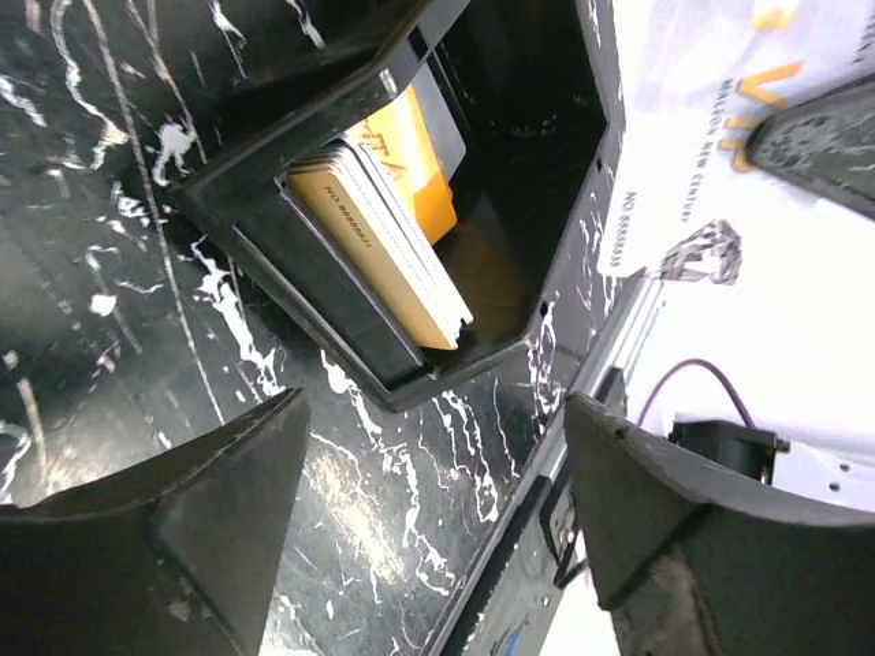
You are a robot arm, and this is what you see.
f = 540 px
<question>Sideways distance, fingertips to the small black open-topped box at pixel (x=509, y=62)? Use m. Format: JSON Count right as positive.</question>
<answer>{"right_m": 0.034}</answer>
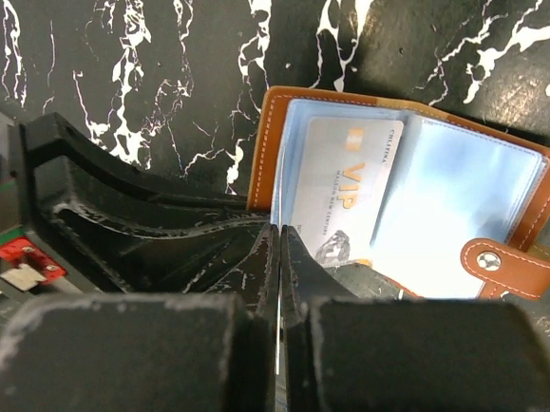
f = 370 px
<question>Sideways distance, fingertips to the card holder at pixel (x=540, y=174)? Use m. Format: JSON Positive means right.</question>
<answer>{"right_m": 0.115}</answer>
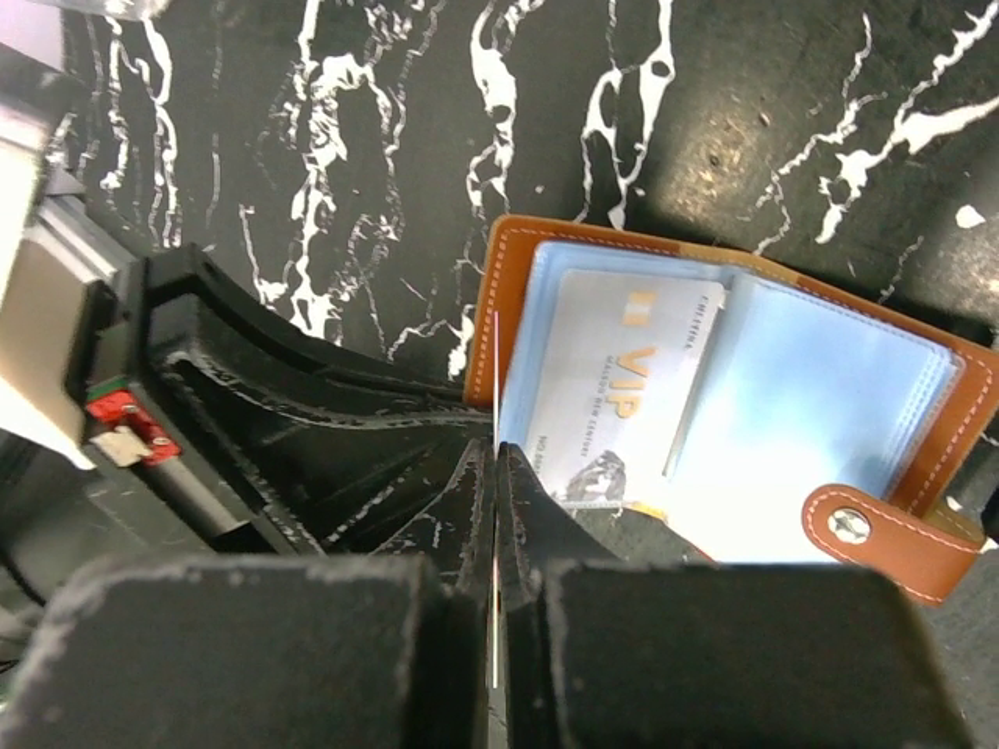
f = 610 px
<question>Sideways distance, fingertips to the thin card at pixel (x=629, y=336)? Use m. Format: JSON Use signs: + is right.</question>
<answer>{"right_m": 0.040}</answer>
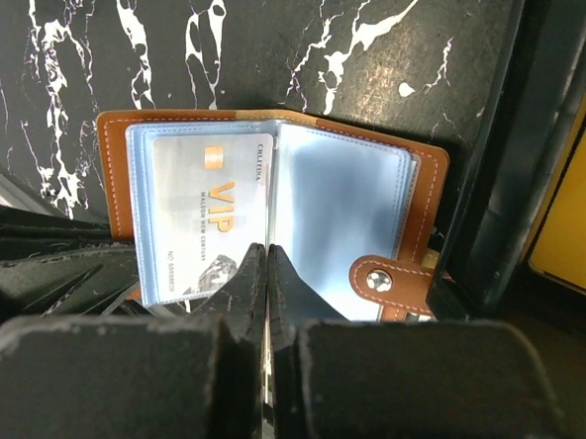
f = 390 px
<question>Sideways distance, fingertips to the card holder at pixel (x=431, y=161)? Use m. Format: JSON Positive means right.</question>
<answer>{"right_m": 0.061}</answer>
